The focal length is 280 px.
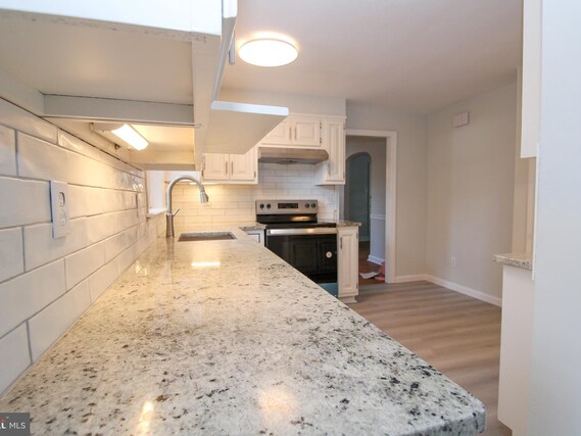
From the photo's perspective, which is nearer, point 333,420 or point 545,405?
point 333,420

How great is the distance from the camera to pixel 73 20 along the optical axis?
0.28 metres

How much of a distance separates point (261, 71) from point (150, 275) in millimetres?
2394

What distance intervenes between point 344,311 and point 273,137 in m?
2.76

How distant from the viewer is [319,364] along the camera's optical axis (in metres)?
0.43

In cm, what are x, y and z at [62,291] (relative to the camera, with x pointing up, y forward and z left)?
(-14, 54, 44)

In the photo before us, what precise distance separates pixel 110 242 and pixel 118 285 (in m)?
0.14

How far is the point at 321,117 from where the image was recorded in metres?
3.35

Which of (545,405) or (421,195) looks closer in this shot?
(545,405)

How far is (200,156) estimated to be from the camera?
1166mm

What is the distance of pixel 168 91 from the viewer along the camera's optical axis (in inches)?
21.4

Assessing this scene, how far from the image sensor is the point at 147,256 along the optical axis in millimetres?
1271

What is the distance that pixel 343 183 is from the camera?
136 inches

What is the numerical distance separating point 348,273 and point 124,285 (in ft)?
9.09

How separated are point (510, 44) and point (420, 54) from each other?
69cm

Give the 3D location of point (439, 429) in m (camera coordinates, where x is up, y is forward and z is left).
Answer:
(-0.23, 0.31, -0.16)

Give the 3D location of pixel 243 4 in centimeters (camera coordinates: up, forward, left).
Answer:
(134, 178, 30)

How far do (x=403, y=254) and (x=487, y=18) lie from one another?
2876 mm

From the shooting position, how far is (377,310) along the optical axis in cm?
310

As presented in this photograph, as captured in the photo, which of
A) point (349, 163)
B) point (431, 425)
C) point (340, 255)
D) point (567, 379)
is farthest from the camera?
point (349, 163)

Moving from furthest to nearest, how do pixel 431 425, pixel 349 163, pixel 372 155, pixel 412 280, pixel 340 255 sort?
pixel 349 163, pixel 372 155, pixel 412 280, pixel 340 255, pixel 431 425

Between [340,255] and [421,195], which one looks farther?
[421,195]

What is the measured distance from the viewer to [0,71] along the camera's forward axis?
40 cm
